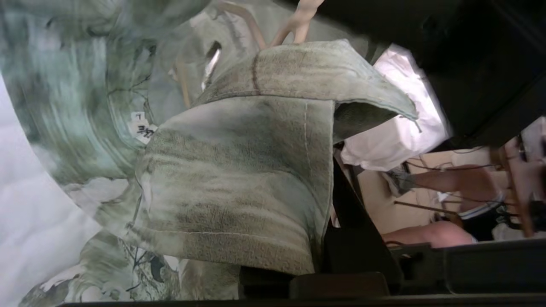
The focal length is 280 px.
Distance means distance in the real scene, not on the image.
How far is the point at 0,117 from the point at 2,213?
0.124 meters

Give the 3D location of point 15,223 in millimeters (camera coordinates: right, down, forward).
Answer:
(-325, 83, 346)

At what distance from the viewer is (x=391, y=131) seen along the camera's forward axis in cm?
95.3

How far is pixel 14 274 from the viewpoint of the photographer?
33.9cm

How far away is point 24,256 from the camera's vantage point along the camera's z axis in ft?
1.136

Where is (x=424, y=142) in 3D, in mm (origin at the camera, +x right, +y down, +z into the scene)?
(542, -54, 985)

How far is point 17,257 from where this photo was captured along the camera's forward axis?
1.122 ft

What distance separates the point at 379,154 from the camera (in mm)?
1036

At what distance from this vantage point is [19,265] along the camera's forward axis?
0.343 metres

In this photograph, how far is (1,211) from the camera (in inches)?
13.43

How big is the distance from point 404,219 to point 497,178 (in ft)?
1.874

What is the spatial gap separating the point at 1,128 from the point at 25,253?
16.2 centimetres

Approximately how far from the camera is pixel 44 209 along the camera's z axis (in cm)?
36.3

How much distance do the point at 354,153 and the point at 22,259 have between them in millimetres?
1009
